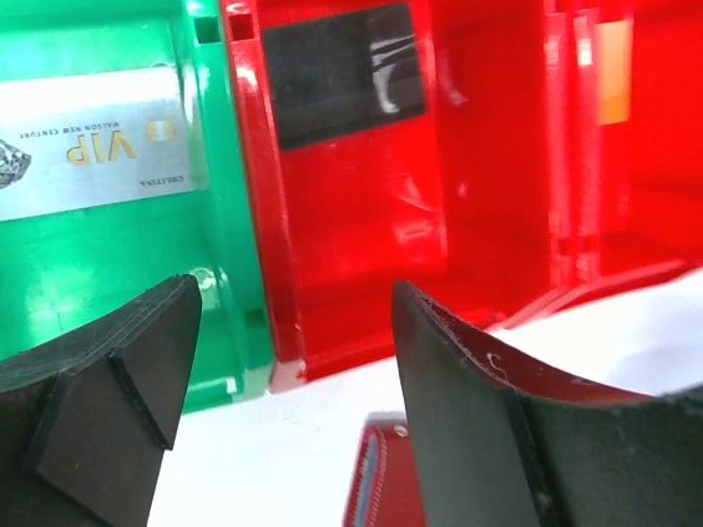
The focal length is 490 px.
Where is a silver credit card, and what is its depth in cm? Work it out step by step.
Pixel: (64, 143)
Endpoints: (64, 77), (83, 207)
Span in pixels = sqrt((83 - 64)^2 + (207 - 77)^2) = 131 px
True span: about 5.4 cm
Depth = focal length * true span / span in pixels = 490 * 5.4 / 131 = 20.2 cm
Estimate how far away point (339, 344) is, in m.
0.209
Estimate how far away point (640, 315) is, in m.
0.312
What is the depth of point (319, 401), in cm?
26.0
